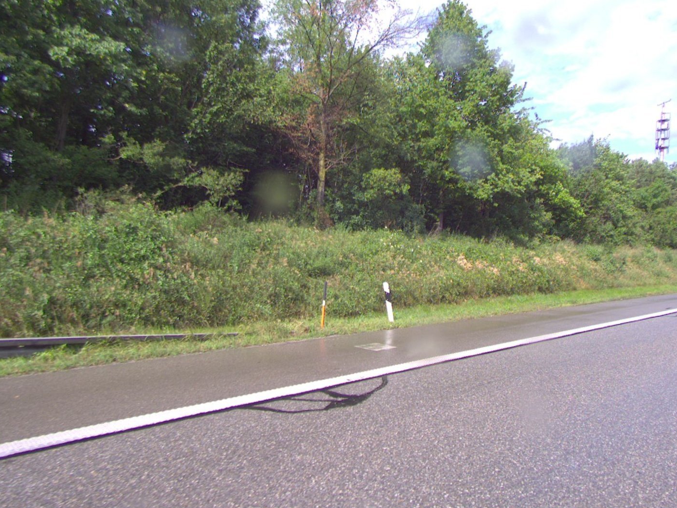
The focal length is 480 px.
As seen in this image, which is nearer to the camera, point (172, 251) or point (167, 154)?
point (172, 251)

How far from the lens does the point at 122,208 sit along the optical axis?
1343cm

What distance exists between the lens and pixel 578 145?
148 ft

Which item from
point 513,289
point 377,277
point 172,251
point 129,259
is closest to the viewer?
point 129,259

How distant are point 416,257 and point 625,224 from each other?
112ft

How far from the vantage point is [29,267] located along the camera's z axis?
9.82m

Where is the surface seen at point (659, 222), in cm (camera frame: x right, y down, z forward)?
(3647, -343, 5510)

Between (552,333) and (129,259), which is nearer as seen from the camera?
(552,333)

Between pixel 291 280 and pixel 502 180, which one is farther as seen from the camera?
pixel 502 180

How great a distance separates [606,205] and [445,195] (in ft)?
53.7

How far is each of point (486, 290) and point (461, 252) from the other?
6.79 ft

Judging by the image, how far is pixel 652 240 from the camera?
45.1 metres

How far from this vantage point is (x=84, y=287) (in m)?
10.2

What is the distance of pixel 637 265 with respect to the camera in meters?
34.0

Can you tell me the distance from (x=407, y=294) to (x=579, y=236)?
2688 cm

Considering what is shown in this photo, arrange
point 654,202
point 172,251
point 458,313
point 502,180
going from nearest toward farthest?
point 172,251
point 458,313
point 502,180
point 654,202

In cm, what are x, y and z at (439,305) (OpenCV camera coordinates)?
(347, 173, 1657)

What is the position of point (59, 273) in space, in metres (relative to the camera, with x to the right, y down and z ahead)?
(-6.09, 0.41, 10.35)

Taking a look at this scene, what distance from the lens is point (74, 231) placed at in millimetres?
11223

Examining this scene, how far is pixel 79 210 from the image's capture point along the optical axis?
42.2ft

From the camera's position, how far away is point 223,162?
22162 millimetres

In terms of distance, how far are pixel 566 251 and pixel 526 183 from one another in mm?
4808

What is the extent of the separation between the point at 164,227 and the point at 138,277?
235 centimetres
